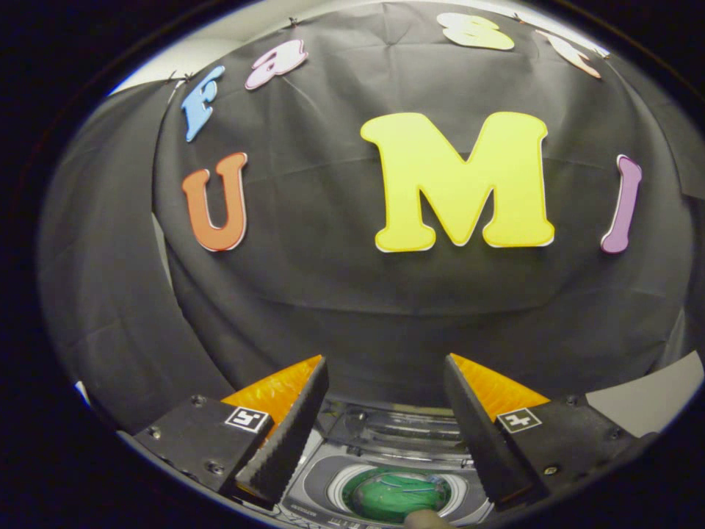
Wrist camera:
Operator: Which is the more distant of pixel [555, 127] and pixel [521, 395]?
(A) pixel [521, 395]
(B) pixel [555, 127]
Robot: (B)
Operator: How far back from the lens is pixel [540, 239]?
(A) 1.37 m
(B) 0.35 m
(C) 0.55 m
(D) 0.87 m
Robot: (B)
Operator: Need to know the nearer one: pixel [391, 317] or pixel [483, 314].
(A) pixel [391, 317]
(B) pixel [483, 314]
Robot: (B)
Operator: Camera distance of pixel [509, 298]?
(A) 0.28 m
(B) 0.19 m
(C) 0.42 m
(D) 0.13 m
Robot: (C)
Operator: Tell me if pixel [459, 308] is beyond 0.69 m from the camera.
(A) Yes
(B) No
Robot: (B)
